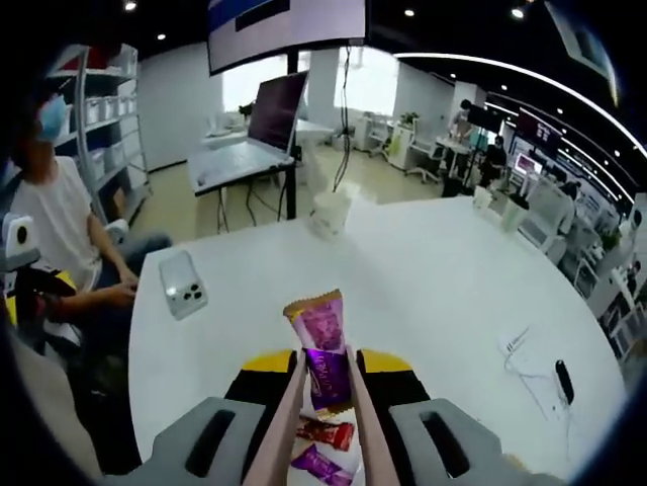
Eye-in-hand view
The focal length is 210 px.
Looking through the camera, the cup at 328,216 is about 1.3 ft away.
Looking through the camera, pixel 407,220 is about 1.8 ft away.
Looking through the camera, pixel 194,224 is about 6.0 ft away.
Looking through the camera, pixel 321,344 is about 0.4 ft away.
Looking through the camera, pixel 360,116 is about 12.7 ft away.
Looking through the camera, pixel 494,140 is about 8.2 ft away.
Of pixel 325,139 and pixel 249,78, the lower depth value goes to pixel 249,78.
